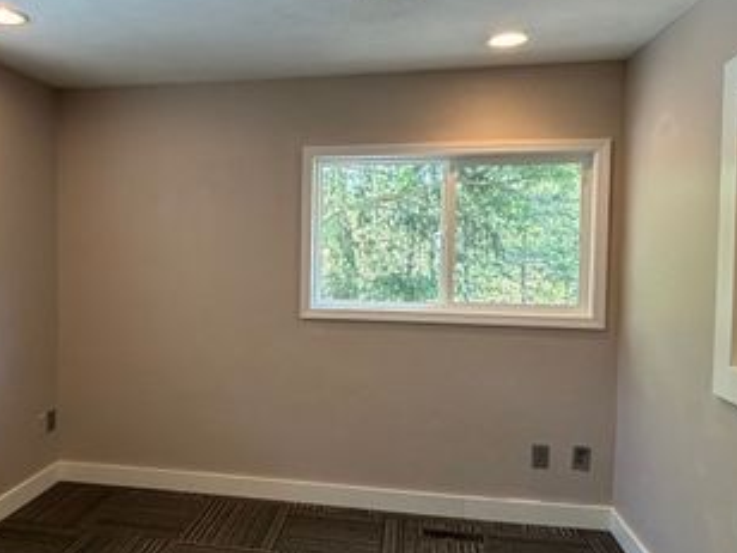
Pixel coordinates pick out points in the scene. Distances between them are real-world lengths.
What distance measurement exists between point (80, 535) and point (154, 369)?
0.95 m

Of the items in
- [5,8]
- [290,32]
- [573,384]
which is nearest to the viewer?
[5,8]

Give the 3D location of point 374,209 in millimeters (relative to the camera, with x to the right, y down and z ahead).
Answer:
(0, -368, 3494)

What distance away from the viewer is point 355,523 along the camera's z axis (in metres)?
3.30

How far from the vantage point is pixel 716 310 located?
7.69 ft

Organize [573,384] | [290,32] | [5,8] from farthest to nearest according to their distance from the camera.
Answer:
[573,384] > [290,32] > [5,8]

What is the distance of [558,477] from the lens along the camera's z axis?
344cm

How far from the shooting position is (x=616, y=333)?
3370 mm

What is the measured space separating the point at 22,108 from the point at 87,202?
24.4 inches

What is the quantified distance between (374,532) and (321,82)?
7.67ft

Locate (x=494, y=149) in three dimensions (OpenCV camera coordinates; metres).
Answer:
(0.60, -0.64, 3.33)

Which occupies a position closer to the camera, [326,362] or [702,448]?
[702,448]

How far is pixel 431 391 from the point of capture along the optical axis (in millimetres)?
3435

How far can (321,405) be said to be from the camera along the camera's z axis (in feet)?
11.4

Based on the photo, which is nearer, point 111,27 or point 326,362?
point 111,27

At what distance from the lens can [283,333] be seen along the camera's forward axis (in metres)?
3.47

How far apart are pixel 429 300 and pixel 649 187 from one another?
3.77 ft

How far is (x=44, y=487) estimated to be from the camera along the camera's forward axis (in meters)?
3.40

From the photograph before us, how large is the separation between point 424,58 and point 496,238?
99 centimetres

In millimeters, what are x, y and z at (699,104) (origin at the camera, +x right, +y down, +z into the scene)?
(1171, -630, 2518)

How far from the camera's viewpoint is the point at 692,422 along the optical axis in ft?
8.34

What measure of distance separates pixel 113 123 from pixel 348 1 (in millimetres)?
1773

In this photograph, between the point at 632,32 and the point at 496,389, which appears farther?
the point at 496,389
